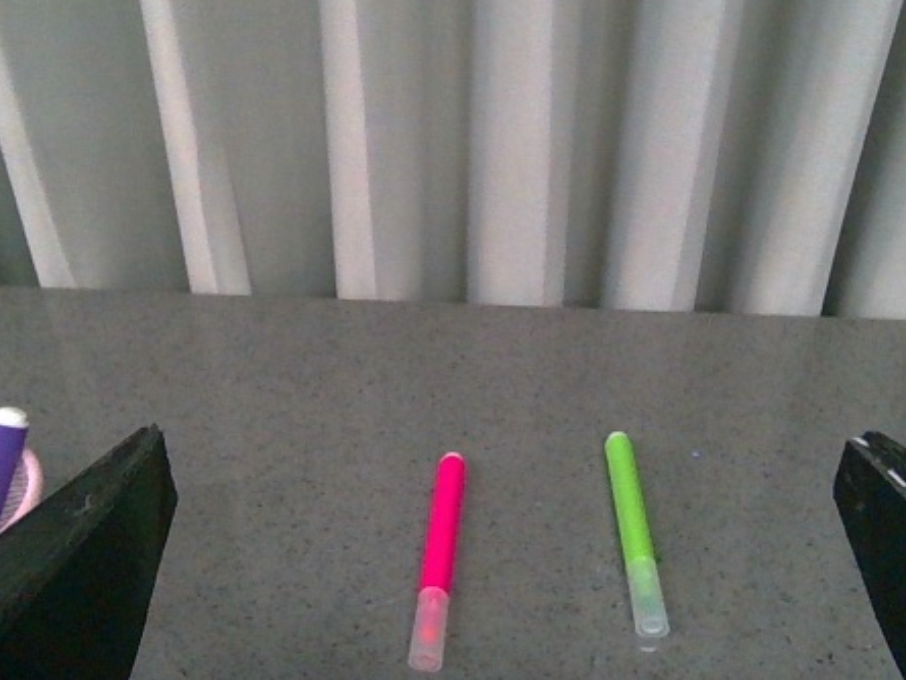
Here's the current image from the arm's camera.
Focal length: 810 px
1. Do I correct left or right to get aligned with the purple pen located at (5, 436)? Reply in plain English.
For alignment with the purple pen located at (5, 436), the direction of travel is left.
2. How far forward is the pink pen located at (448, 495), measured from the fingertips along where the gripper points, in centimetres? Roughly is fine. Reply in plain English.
The approach depth from the fingertips to the pink pen located at (448, 495) is about 25 centimetres.
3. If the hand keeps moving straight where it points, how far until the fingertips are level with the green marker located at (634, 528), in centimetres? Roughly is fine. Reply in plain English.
Along the tool axis, the green marker located at (634, 528) sits beyond the tool tip by 23 centimetres.
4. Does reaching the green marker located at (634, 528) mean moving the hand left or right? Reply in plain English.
Compared with the jaws, the green marker located at (634, 528) is off to the right.
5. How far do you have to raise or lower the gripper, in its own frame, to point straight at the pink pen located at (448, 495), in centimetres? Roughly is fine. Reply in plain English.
In gripper coordinates, the vertical correction needed to align with the pink pen located at (448, 495) is 26 centimetres down.
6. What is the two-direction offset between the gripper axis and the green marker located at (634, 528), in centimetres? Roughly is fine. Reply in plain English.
To center the green marker located at (634, 528) on the tool axis, the gripper moves 10 centimetres right and 26 centimetres down.
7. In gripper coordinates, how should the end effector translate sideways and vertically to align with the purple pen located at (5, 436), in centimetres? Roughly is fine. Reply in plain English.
The in-plane displacement from the gripper axis to the purple pen located at (5, 436) amounts to 17 centimetres left and 14 centimetres down.
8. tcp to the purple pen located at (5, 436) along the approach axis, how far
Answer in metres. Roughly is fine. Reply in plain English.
The purple pen located at (5, 436) lies ahead of the gripper tips, along the gripper axis, by 0.15 metres.
